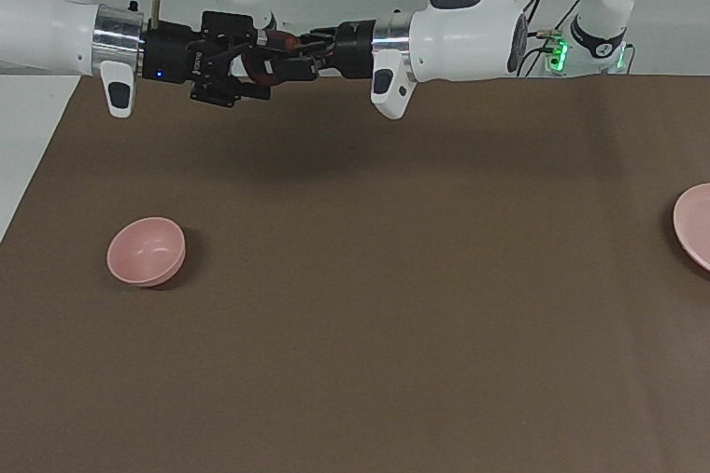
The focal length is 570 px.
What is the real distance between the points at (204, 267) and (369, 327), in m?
0.302
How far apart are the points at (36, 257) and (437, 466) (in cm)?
74.7
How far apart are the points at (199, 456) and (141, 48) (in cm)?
55.4
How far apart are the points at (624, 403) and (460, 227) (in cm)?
38.0
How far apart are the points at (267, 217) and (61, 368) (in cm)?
38.3
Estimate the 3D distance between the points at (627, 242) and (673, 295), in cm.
11.5
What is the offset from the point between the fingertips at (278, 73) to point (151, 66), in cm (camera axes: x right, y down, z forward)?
-13.0, 0.9, -9.0
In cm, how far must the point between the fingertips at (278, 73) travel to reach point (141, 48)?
17.0
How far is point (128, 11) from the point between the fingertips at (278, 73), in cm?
19.0
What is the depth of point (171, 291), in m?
0.941
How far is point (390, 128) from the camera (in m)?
1.161
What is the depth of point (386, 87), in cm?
68.5
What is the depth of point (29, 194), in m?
1.049
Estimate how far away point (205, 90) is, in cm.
77.2
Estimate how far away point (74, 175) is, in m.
1.076
